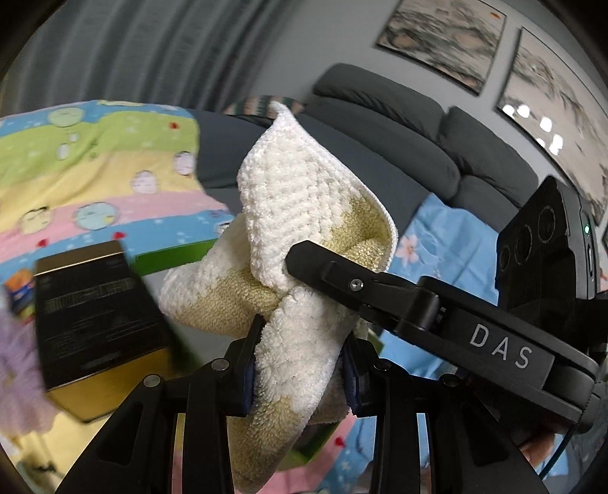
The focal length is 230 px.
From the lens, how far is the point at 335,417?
0.090 metres

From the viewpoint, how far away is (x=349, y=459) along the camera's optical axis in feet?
0.638

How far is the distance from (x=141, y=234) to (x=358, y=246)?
390mm

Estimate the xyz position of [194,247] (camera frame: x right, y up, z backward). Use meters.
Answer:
(-0.144, 0.018, -0.292)

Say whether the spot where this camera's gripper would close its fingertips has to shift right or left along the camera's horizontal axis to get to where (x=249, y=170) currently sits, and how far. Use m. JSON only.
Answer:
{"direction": "left", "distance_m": 0.020}

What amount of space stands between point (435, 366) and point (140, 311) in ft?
1.601

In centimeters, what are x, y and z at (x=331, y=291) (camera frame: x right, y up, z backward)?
(1.1, -1.1, -8.3)

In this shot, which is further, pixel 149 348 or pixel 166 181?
pixel 166 181

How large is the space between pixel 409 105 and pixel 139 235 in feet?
3.250

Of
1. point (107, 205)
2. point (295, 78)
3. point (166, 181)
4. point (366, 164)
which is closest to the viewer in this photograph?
point (107, 205)

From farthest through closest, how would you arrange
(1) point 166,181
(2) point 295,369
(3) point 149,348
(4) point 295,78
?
(4) point 295,78 → (1) point 166,181 → (3) point 149,348 → (2) point 295,369

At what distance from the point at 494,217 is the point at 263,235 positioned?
92.9cm

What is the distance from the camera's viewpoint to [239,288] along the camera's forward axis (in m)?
0.110

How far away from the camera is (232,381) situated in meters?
0.068

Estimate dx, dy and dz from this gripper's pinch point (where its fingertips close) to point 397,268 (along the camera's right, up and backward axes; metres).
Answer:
(0.270, 0.014, -0.494)

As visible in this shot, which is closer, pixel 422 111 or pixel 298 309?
pixel 298 309

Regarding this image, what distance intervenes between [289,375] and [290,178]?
0.253 ft

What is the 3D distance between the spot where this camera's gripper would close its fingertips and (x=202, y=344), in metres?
0.137

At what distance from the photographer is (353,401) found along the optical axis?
0.066m

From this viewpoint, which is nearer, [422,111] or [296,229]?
[296,229]

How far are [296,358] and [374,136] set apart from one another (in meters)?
0.862

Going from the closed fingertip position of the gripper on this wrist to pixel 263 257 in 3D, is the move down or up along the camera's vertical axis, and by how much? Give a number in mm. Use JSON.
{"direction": "up", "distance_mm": 36}

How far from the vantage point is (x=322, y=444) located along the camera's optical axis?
143 millimetres

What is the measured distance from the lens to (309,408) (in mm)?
79

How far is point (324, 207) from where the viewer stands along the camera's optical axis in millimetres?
100

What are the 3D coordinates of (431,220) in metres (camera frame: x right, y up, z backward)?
(0.382, 0.117, -0.611)

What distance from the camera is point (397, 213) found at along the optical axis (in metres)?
0.636
